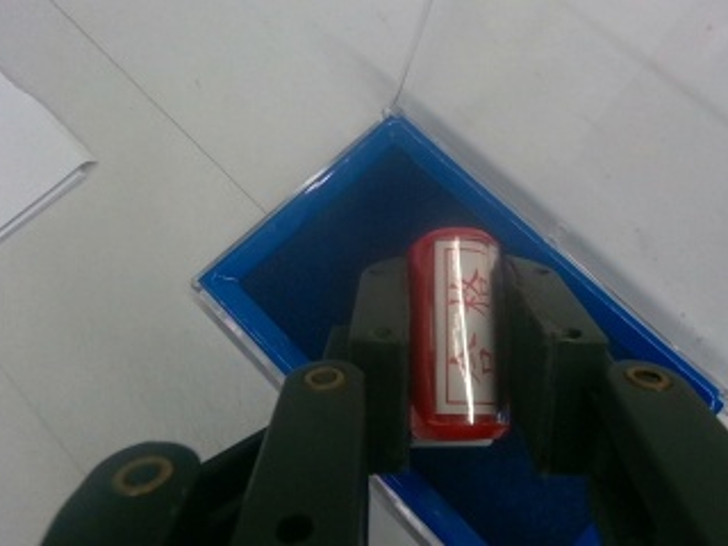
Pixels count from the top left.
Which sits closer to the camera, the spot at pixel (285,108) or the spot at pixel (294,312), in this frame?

The spot at pixel (294,312)

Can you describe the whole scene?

Two dark gripper fingers hold a red cylinder whose white label has red Chinese characters on it. Beneath it is an open blue container with a clear rim, resting on a whitish surface with thin lines. Part of a white, flat object is visible at the left edge.

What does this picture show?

A dark gripper holds a small red cylinder with a white label over a blue box on a pale surface.

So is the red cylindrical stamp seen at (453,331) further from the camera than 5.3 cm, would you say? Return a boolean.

True

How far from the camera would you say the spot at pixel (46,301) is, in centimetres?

17 cm

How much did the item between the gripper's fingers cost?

Can't tell from the photo.

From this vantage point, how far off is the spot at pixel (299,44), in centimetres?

19 cm

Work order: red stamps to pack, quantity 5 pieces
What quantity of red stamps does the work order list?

5 pieces

